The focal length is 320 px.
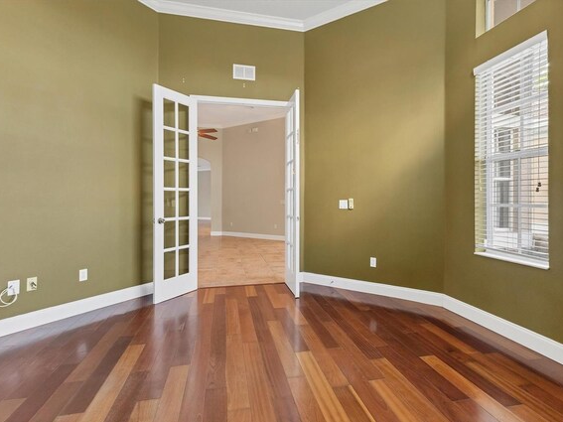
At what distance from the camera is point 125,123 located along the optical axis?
3762 mm

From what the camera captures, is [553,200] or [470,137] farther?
[470,137]

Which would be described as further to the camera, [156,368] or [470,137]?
[470,137]

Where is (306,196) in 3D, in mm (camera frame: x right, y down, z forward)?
(349, -208, 4512)

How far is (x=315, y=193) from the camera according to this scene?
14.5 ft

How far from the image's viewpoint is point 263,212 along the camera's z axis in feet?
32.1

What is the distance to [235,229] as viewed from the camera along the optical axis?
10487mm

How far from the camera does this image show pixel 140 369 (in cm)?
222

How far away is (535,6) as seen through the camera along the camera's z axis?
242 centimetres

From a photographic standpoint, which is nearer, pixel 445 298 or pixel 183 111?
pixel 445 298

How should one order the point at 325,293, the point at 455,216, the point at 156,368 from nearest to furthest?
the point at 156,368, the point at 455,216, the point at 325,293

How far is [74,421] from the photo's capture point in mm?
1706

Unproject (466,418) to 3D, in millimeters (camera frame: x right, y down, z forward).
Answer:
(977, 1097, 1687)

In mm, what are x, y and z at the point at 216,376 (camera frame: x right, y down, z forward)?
(-418, 1078, 2120)

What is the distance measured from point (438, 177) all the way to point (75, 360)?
145 inches

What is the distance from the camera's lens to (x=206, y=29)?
420 cm

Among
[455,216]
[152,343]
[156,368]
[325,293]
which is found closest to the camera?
[156,368]

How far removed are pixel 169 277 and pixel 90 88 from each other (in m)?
2.23

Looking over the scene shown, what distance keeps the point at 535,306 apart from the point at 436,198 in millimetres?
1397

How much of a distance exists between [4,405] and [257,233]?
26.6ft

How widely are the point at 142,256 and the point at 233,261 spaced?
2.37 meters

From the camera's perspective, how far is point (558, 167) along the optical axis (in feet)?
7.45

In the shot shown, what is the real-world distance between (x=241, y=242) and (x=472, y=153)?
6.70 metres
